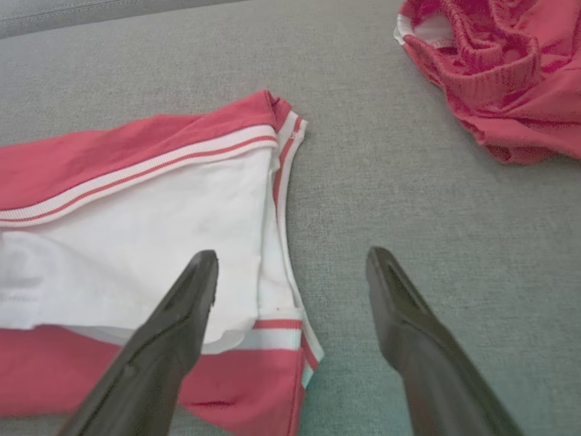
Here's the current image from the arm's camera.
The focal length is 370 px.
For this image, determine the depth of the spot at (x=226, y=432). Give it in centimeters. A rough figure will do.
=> Around 15 centimeters
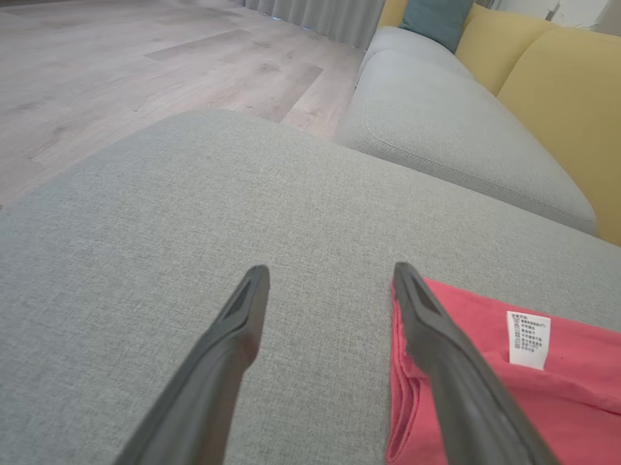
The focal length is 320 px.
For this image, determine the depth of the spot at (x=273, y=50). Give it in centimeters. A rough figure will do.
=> Around 226 centimeters
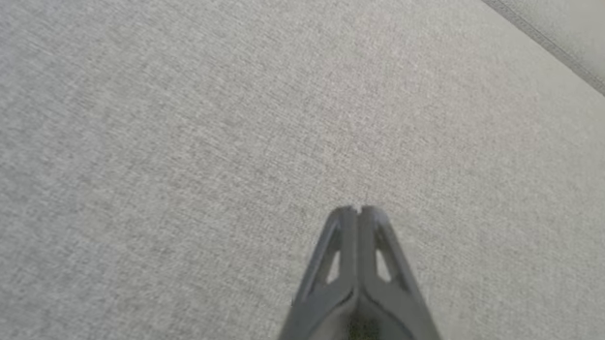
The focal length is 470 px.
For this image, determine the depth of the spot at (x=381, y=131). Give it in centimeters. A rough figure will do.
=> Around 22 centimeters
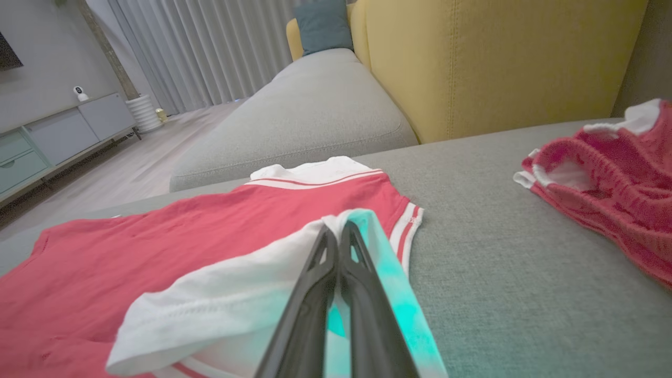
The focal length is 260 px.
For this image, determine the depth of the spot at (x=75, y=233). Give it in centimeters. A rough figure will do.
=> Around 30 centimeters
